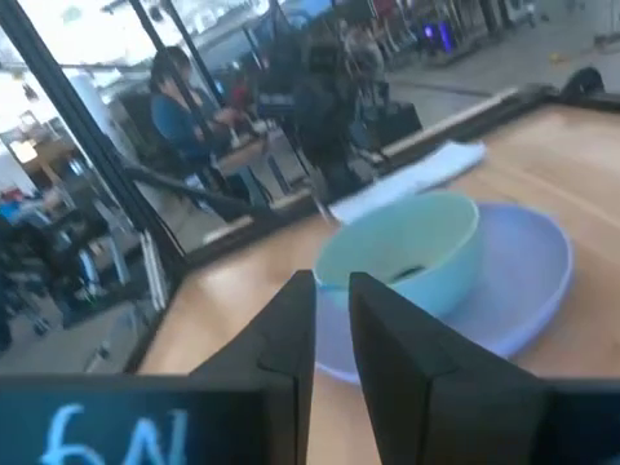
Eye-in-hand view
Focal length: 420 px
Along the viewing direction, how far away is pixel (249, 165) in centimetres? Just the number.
216.5
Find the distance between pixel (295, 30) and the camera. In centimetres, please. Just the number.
61.0
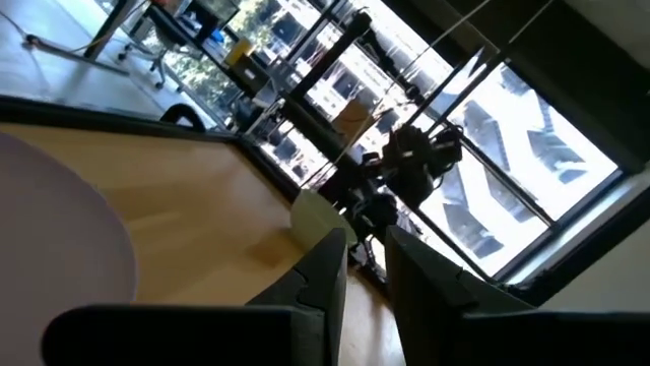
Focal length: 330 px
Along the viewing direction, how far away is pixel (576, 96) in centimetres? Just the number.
279.3
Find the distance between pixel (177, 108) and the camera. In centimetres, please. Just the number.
64.8
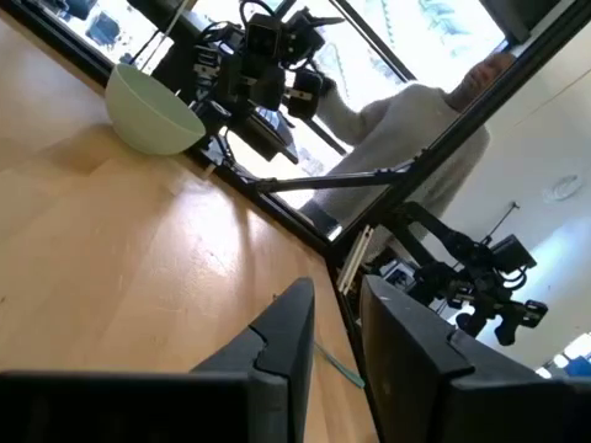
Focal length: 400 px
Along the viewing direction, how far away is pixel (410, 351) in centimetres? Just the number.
6.8
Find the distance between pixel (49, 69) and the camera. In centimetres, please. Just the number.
56.1
